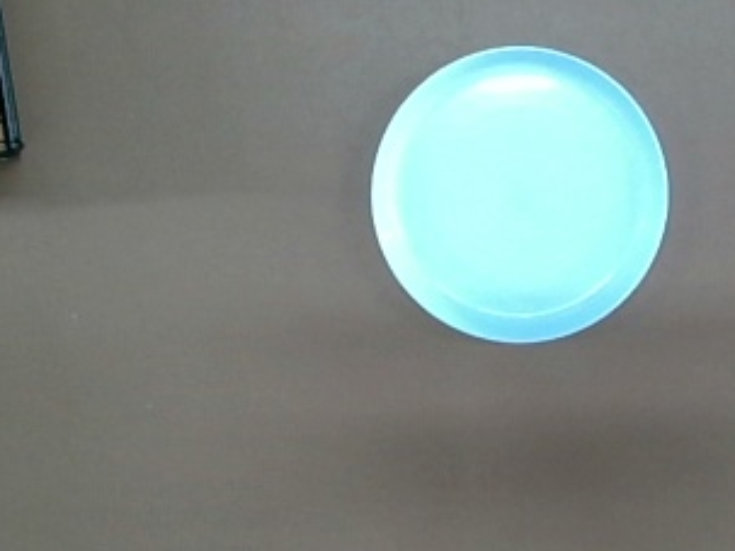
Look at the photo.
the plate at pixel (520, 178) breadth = 19 cm
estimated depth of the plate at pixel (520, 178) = 60 cm
